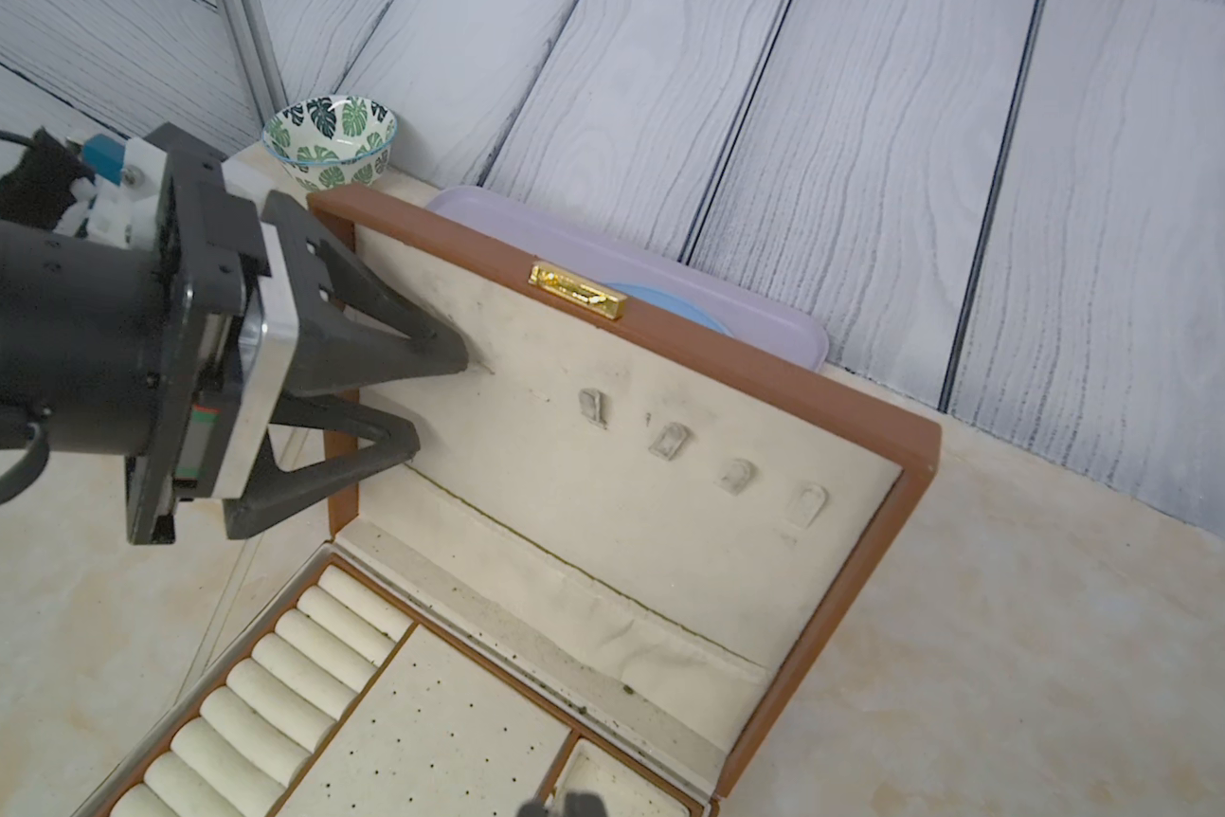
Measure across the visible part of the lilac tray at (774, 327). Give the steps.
Physical size ≈ 36.9 cm
Edge pixels: (443, 191), (826, 349)
Apparent size = √((826 - 443)² + (349 - 191)²) = 414 px
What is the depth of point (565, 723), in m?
0.280
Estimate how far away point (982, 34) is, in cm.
38.4
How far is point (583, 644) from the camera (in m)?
0.291
